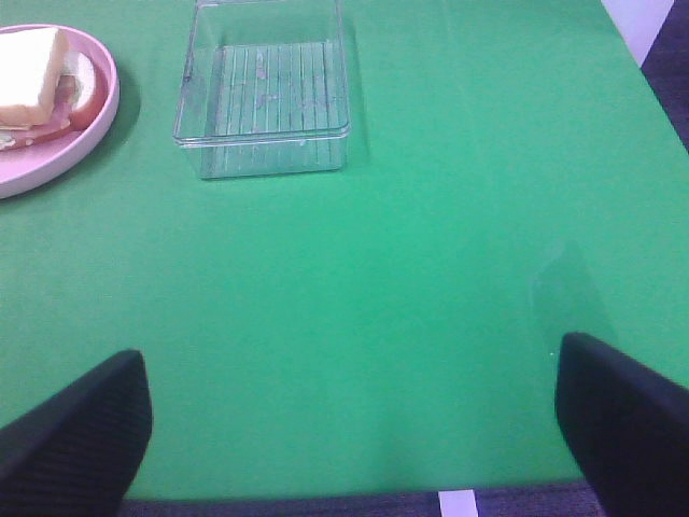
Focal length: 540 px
For the jaws to reach the plate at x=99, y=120, they need to travel 19.2 centimeters to the left, 0.6 centimeters up and 34.9 centimeters forward.
The sideways correction needed to align the end effector with the tray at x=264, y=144 is 5.5 centimeters to the left.
Moving straight along its axis, the tool tip reaches the level of the tray after 30.7 centimeters.
